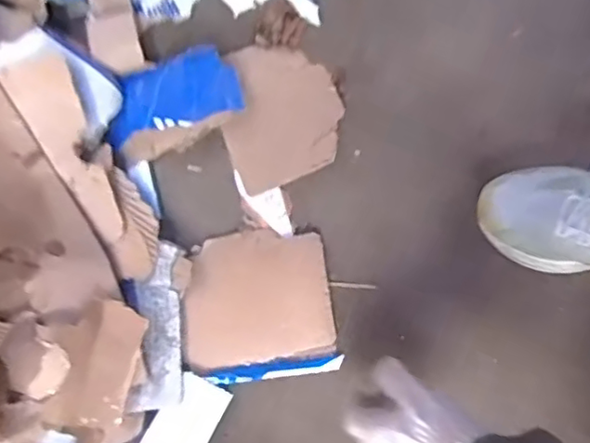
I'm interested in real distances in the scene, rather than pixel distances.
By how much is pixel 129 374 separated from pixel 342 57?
1.331 feet

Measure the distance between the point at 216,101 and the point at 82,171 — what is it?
0.504 feet

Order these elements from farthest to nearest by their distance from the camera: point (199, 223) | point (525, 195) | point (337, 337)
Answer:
point (199, 223)
point (337, 337)
point (525, 195)

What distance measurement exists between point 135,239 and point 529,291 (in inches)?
16.36

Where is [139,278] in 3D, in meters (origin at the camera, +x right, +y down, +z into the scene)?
(-0.154, 0.059, 0.640)

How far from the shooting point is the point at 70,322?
587 millimetres

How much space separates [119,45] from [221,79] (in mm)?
129

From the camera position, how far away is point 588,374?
1.860 ft

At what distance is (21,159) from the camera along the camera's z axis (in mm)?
645

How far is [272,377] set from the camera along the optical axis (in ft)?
2.009

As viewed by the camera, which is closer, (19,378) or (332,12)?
(19,378)

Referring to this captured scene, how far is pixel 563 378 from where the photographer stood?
0.570 meters

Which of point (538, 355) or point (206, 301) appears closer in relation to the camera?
point (538, 355)

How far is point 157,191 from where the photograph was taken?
2.265 feet

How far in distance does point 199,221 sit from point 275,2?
0.266m

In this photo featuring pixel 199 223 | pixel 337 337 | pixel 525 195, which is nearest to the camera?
pixel 525 195

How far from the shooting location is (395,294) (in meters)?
0.625

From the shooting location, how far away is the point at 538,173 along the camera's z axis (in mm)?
571

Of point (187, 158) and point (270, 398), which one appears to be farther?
point (187, 158)

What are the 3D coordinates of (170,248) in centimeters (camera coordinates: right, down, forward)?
(-12.6, 2.8, 65.0)

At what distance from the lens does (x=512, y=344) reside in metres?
0.591

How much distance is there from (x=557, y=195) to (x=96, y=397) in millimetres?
483

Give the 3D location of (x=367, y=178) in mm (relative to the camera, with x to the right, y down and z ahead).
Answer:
(82, -48, 663)
